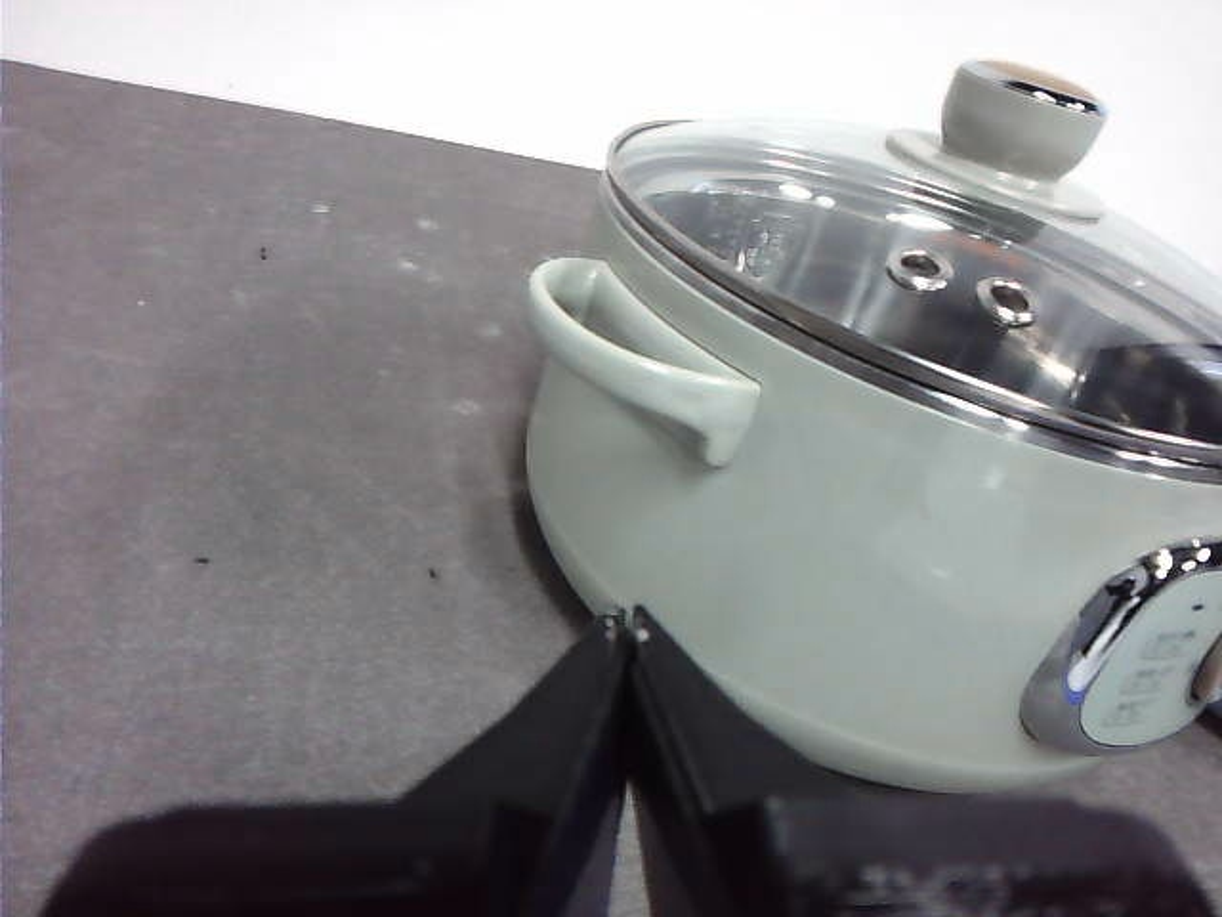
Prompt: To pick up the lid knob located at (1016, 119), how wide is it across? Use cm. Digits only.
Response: 3.0

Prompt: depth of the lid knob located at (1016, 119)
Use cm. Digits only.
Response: 24.7

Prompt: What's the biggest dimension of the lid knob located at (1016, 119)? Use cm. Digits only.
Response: 4.4

